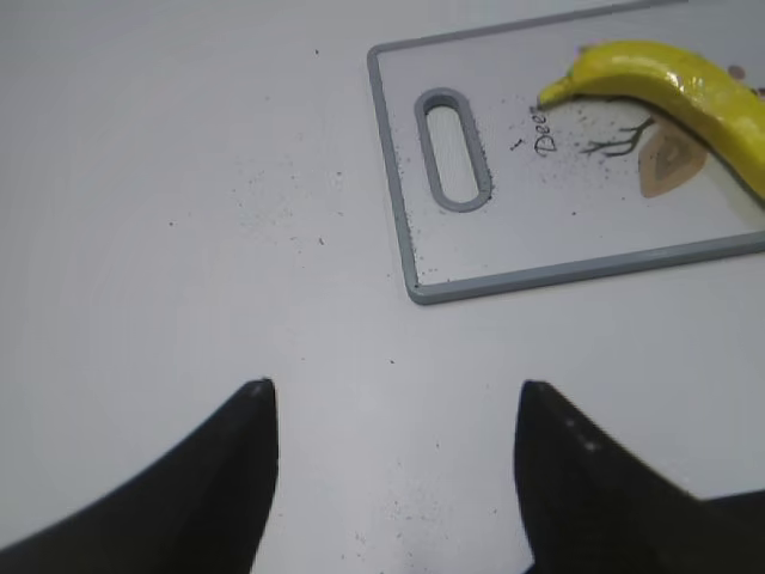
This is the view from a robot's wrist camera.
Q: I'd like to know the vertical offset, gripper frame, from my fingers' line to the banana at (x=681, y=83).
A: Up: 51 mm
Q: Is the board at (x=514, y=240) less than 500 mm away from the gripper tips or not? Write 1 for yes and 0 for no.
A: 1
Q: Does the end effector need a leftward or rightward shift to align with the banana at (x=681, y=83)?
A: Right
Q: Compute the distance along the gripper's forward axis from the finger tips to the banana at (x=681, y=83).
A: About 298 mm
